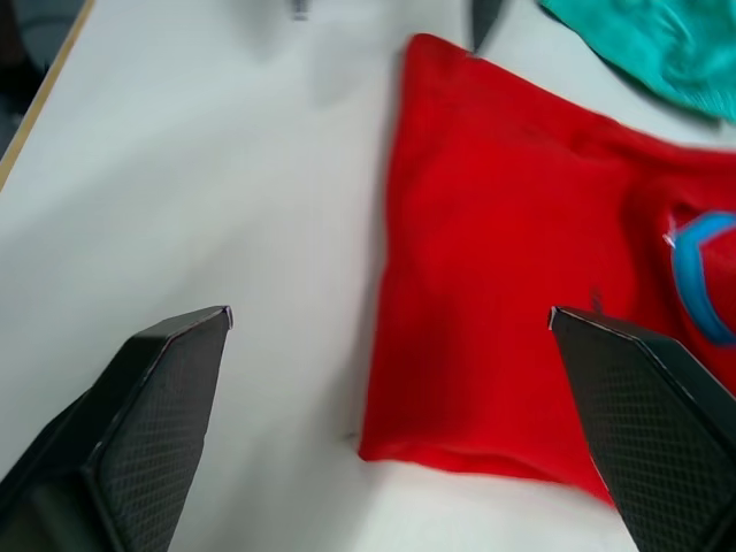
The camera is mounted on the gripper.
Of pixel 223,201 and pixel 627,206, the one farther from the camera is pixel 627,206.
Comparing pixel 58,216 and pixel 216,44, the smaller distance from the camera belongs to pixel 58,216.
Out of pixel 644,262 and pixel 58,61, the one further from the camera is pixel 644,262.
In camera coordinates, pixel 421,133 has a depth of 191 millimeters.
